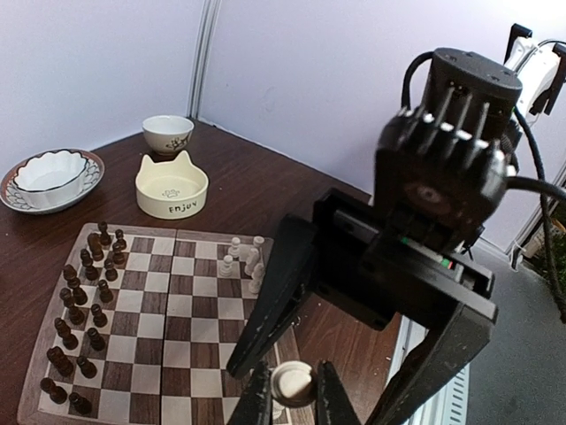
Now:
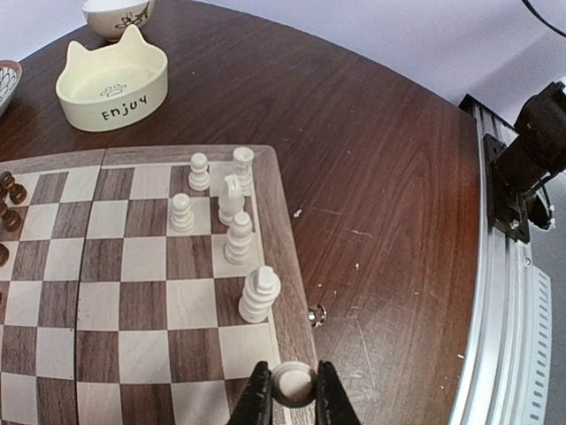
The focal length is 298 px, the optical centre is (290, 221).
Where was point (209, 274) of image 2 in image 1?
[240, 297]
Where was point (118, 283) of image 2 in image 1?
[191, 296]
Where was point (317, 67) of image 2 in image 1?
[302, 188]
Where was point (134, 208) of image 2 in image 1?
[198, 262]
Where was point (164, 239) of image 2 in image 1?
[216, 279]
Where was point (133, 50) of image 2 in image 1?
[184, 169]
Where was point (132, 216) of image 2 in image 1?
[197, 266]
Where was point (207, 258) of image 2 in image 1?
[239, 289]
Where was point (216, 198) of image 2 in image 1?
[242, 262]
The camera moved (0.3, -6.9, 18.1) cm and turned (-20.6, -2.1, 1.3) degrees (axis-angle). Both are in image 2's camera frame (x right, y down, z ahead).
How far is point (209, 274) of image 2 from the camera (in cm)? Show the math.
Same point in image 1: (240, 297)
Lens distortion: small
Without the rotation = (240, 297) rotated by (20.6, 2.1, -1.3) degrees = (253, 189)
Disparity in y = 189 - 274 = -85 px
Pixels from centre = 189 - 221 = -32 px
Depth = (focal length × move down - pixels from centre × move ahead) / disparity = (298 × (-6.9) - (-32) × 18.1) / (-85) = (-2056.2 - (-579.2)) / (-85) = -1477 / (-85) = 17.4 cm
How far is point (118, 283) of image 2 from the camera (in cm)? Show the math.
Same point in image 1: (191, 296)
Lens distortion: too large to triangulate
Depth by eye ≈ 15.8 cm
